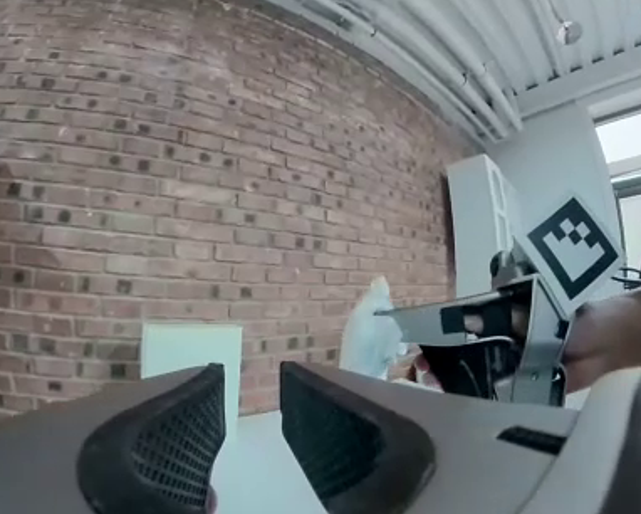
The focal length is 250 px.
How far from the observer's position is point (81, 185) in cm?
44.7

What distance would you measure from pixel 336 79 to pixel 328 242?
81.0cm

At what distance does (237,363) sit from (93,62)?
1.00 metres

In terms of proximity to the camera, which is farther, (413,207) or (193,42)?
(413,207)

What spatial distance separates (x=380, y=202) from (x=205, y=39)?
100.0cm

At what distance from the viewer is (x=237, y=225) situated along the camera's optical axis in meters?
0.74

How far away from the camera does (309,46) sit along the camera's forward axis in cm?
102.0

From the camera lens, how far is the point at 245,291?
0.75 m

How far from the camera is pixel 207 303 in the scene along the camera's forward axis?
667mm

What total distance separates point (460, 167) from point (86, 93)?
1.90 metres

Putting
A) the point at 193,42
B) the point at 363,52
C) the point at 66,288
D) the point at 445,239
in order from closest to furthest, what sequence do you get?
the point at 66,288
the point at 193,42
the point at 363,52
the point at 445,239

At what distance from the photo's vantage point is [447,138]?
186.7cm

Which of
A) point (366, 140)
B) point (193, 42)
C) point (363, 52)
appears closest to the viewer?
point (193, 42)

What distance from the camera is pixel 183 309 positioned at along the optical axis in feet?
2.04

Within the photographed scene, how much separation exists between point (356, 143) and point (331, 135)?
0.15m

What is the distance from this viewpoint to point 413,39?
4.078ft

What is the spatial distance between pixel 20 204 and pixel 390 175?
57.45 inches

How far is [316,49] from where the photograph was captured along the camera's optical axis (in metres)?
1.05

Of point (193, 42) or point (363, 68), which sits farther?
point (363, 68)

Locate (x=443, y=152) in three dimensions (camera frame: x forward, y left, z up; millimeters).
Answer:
(1771, -917, 730)

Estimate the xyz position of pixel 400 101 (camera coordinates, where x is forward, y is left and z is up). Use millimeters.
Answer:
(1466, -538, 939)

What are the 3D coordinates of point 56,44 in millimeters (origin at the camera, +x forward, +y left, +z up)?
(348, 754, 684)

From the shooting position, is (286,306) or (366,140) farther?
(366,140)
